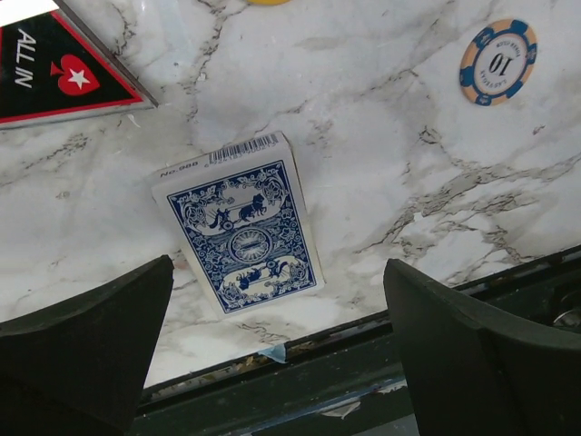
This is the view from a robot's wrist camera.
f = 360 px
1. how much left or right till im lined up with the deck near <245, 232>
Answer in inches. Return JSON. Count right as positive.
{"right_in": -0.7}
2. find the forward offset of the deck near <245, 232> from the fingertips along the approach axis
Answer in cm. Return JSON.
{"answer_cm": 2.9}
